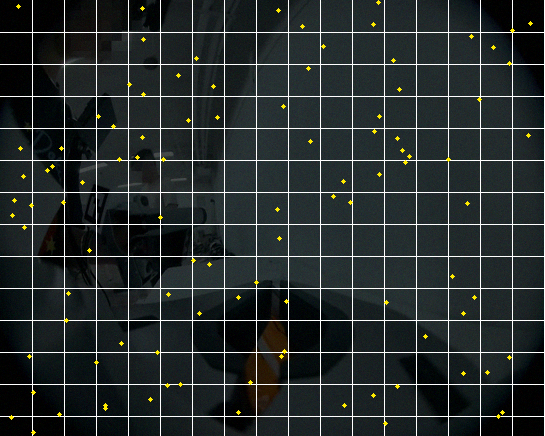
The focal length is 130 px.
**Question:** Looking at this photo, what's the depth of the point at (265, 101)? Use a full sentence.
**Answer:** Measured from the camera, the point at (265, 101) is 61.5 centimetres away.

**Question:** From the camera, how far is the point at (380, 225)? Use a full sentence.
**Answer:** The distance between the lens and the point at (380, 225) is 26.0 centimetres.

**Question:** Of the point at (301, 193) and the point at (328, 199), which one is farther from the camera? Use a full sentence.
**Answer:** Looking at the point at (328, 199) and the point at (301, 193), the one further back is the point at (301, 193).

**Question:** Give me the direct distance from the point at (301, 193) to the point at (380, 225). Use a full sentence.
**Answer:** The point at (301, 193) and the point at (380, 225) sit about 30.1 centimetres from each other.

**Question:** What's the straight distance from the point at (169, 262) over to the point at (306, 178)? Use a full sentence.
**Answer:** The vector from the point at (169, 262) to the point at (306, 178) has a length of 46.1 centimetres.

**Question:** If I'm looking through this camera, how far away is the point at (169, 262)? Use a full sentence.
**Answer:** The image puts the point at (169, 262) at a depth of 15.0 centimetres.

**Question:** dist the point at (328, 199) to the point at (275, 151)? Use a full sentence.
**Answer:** The 3D distance between the point at (328, 199) and the point at (275, 151) comes to 39.0 centimetres.

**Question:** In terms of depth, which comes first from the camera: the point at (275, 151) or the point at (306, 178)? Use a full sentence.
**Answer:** Between the point at (275, 151) and the point at (306, 178), the one that comes first in depth is the point at (306, 178).

